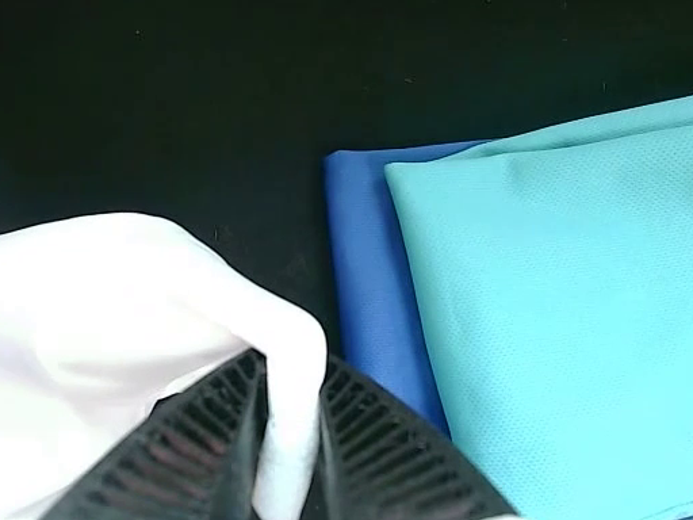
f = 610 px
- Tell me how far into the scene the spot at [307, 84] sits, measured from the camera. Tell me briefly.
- It's roughly 26.3 centimetres from the lens.
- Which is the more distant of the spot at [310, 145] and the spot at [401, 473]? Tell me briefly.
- I think the spot at [310, 145].
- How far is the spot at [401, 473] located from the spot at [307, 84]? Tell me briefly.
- Roughly 20.1 centimetres.
